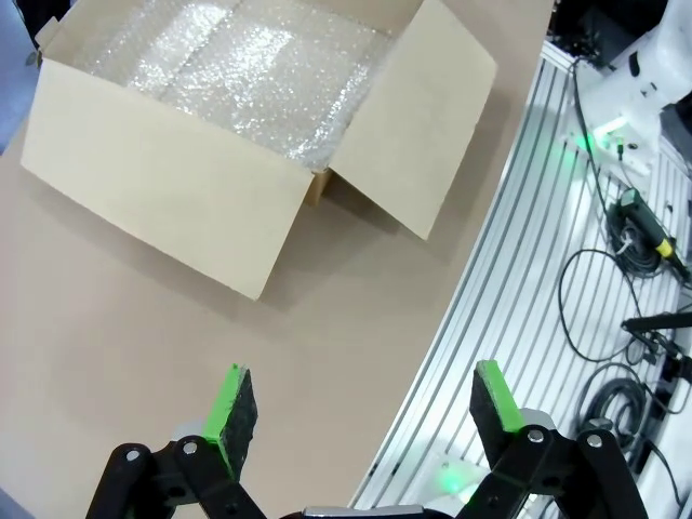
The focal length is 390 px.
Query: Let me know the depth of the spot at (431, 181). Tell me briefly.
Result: Approximately 35.7cm.
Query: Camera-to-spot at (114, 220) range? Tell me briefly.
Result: I'd say 34.0cm.
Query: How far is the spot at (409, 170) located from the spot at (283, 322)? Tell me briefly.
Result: ~19.0cm
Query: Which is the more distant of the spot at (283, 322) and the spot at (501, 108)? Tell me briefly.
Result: the spot at (501, 108)
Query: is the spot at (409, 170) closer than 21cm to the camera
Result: No.
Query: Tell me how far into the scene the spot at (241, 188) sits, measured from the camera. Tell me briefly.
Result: It's 31.8cm away.
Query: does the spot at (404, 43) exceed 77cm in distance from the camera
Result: No.
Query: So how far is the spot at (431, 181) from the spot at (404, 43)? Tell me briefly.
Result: It comes to 13.6cm.
